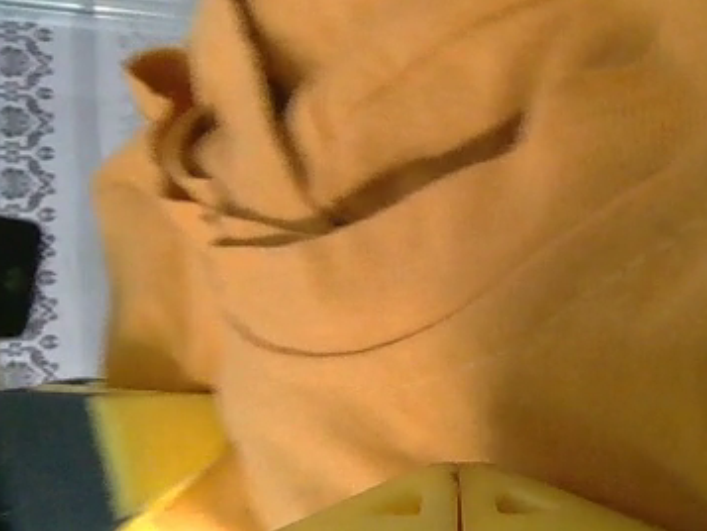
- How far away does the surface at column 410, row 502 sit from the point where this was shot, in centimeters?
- Relative to the camera, the surface at column 410, row 502 sits at a depth of 8.2 centimeters.
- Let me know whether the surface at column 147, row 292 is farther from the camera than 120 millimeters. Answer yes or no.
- yes
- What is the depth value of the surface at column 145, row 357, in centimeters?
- In this image, the depth of the surface at column 145, row 357 is roughly 25.1 centimeters.
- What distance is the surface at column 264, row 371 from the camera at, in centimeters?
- The surface at column 264, row 371 appears at a camera distance of 15.1 centimeters.
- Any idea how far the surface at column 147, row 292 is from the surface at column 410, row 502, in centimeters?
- Going straight from the surface at column 147, row 292 to the surface at column 410, row 502 covers 17.5 centimeters.
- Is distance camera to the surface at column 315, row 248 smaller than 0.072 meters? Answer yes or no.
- no
